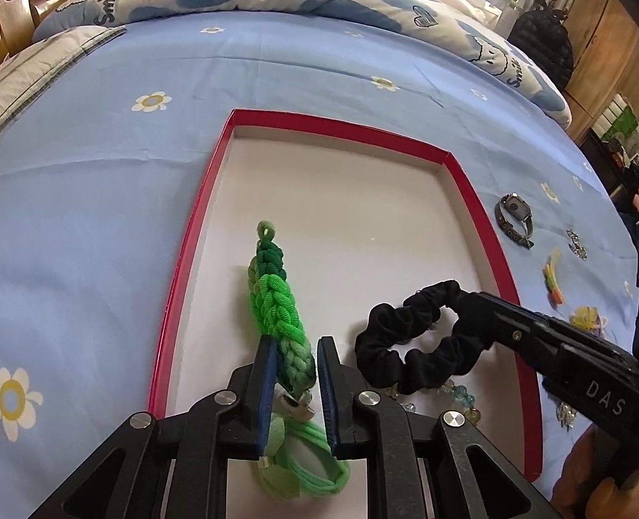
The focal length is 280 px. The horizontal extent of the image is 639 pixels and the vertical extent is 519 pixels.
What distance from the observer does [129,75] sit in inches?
10.17

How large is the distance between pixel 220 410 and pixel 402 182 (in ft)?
0.742

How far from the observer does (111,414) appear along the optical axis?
9.2 cm

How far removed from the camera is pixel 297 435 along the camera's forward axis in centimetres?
10.6

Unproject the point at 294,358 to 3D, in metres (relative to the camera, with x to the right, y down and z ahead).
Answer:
(-0.010, 0.040, 0.108)

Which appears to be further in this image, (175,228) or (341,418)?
(175,228)

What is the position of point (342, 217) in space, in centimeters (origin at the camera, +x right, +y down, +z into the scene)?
(1.6, -2.9, 19.5)

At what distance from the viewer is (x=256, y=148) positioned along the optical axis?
216mm

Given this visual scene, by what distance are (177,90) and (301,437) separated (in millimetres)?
344

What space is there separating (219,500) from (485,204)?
0.317 meters

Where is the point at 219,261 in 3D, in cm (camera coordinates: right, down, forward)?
(-5.8, 0.1, 15.5)

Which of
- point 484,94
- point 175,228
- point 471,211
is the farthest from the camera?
point 484,94

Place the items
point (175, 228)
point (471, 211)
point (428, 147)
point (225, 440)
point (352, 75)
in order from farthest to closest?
point (352, 75) > point (428, 147) > point (471, 211) > point (175, 228) > point (225, 440)

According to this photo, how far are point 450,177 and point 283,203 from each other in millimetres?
167

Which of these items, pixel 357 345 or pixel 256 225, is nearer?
pixel 357 345

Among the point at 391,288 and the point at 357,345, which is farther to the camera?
the point at 391,288

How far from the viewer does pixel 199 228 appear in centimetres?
15.1

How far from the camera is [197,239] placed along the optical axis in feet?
0.486

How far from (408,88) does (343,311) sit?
1.288 feet

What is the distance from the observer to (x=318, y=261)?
0.170 m

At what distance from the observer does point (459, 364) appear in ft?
0.435

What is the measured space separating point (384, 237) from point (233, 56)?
1.143ft

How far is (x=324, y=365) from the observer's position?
0.095 m
